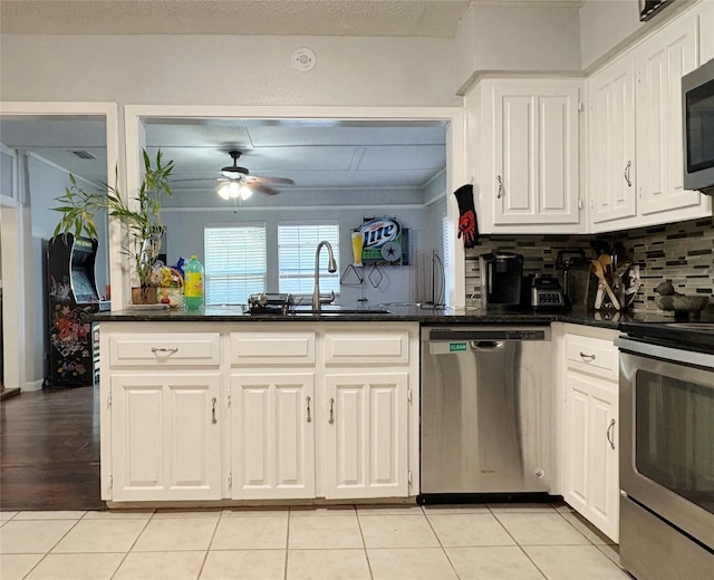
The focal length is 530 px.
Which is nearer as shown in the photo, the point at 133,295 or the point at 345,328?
the point at 345,328

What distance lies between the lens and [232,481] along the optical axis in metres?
2.37

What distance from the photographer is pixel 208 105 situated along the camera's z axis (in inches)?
112

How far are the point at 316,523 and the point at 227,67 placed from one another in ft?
7.69

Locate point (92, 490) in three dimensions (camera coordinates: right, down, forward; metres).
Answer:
(-1.34, 1.01, 2.67)

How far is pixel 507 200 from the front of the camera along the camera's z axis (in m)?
2.69

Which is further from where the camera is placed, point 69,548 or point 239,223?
point 239,223

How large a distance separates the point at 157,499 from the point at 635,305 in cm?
249

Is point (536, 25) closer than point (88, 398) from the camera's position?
Yes

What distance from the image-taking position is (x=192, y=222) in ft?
25.3

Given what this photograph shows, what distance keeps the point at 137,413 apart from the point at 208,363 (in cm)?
38

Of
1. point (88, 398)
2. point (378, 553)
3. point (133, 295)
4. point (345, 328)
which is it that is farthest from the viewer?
point (88, 398)

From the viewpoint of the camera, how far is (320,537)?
2156 mm

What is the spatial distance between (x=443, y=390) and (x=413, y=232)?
5454 millimetres

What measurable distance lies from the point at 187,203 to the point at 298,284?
1.98m

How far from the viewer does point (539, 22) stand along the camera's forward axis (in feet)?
8.63

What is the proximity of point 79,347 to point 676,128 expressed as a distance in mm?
5691

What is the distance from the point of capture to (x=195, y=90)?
286cm

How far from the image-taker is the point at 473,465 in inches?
94.8

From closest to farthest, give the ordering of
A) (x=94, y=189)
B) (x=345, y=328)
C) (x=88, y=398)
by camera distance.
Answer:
(x=345, y=328), (x=88, y=398), (x=94, y=189)

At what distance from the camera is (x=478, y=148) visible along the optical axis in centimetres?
274

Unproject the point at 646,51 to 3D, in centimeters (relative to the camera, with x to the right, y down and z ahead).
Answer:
(122, -100, 223)

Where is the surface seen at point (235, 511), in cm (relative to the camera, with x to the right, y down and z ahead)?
(-55, 100, 240)
